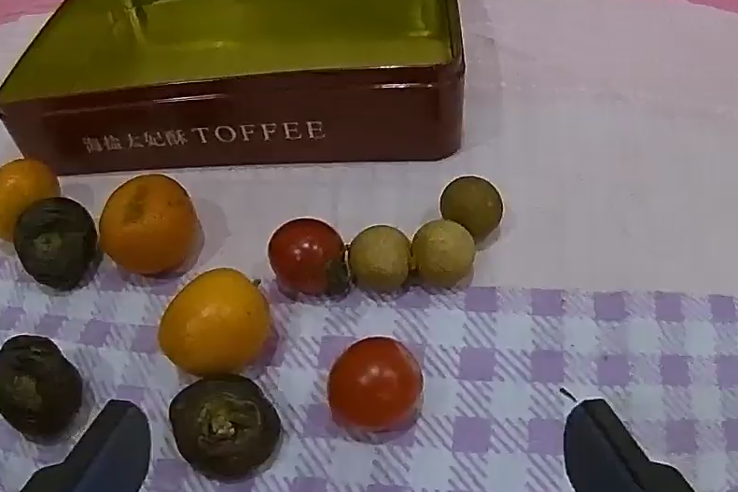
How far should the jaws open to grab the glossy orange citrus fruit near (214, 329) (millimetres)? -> 38 millimetres
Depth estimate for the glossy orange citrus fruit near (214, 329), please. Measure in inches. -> 7.2 inches
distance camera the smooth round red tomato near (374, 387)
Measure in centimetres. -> 17.0 centimetres
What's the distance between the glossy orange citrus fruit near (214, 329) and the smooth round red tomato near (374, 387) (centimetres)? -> 5.6 centimetres
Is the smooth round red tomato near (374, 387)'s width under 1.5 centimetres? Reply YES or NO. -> NO
